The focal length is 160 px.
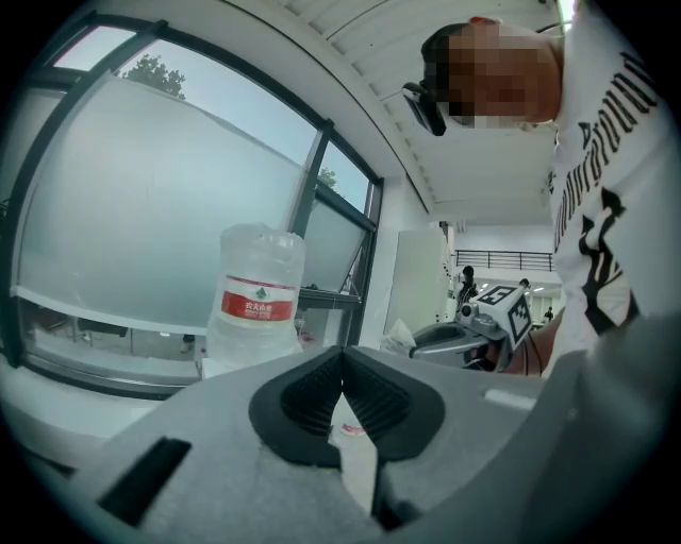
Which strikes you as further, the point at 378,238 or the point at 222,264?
the point at 378,238

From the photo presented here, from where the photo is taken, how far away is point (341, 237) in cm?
149.6

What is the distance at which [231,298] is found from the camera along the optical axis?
371mm

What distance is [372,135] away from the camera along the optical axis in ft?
4.159

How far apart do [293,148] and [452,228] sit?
22.526 feet

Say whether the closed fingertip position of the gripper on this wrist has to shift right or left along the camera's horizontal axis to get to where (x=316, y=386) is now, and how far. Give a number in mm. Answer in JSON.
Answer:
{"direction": "left", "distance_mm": 21}

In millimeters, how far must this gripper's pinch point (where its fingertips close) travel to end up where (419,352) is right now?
116

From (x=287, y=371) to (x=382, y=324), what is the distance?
1490 mm

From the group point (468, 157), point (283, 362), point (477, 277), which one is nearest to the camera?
point (283, 362)

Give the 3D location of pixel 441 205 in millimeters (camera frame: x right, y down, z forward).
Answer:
(1680, -1074, 2330)

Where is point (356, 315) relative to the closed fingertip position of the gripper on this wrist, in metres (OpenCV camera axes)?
(0.162, 0.416, 1.502)

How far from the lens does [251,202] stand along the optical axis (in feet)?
2.870

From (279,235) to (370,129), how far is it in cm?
151.6

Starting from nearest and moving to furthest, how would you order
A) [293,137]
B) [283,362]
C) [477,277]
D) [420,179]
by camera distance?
[283,362] < [293,137] < [420,179] < [477,277]

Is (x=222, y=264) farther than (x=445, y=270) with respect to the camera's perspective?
No

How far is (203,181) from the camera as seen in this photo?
654mm

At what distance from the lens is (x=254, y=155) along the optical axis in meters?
0.835

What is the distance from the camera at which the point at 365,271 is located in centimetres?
165.0

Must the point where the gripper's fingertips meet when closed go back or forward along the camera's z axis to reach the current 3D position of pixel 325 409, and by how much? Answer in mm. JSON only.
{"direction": "back", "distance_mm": 32}

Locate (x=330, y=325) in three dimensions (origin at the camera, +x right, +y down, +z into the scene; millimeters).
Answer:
(-115, 639, 1767)

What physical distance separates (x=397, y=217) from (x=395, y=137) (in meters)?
0.854

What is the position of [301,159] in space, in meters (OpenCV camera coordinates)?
(-0.301, -0.854, 1.089)

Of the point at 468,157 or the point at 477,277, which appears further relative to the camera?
the point at 477,277

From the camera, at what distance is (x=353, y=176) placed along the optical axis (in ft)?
5.256

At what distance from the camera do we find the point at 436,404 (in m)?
0.042

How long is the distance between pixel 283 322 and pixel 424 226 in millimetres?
2422

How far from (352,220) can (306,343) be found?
4.656 ft
